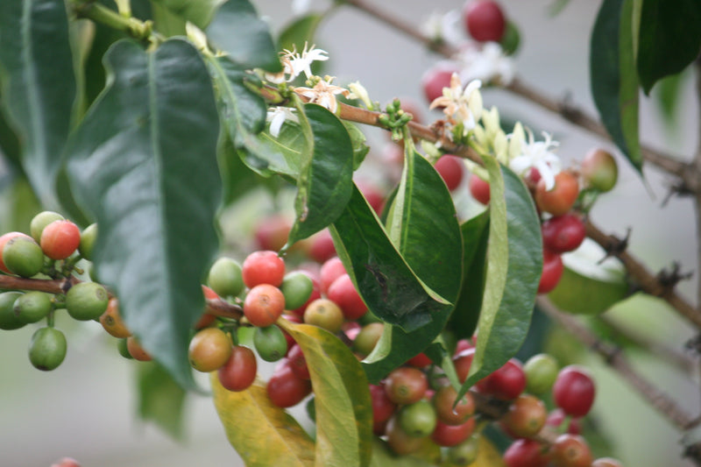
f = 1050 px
Operator: Report the depth value at the coffee cherry seen at (x=574, y=391). I need it in metres. Leave out the unit.
Robot: 0.370
Operator: does the green coffee cherry seen at (x=47, y=349) sit further than 0.7 meters away from the lens
Robot: No.
Operator: Which one is more distant from the lens: the white blossom seen at (x=537, y=158) or the twig seen at (x=619, y=365)?
Robot: twig
Operator: depth of point (x=34, y=3)
I need it in metres. Leave out the unit.
Robot: 0.263
Operator: Is the distance from the camera to point (x=699, y=37) greater than the distance to point (x=137, y=273)?
Robot: Yes.
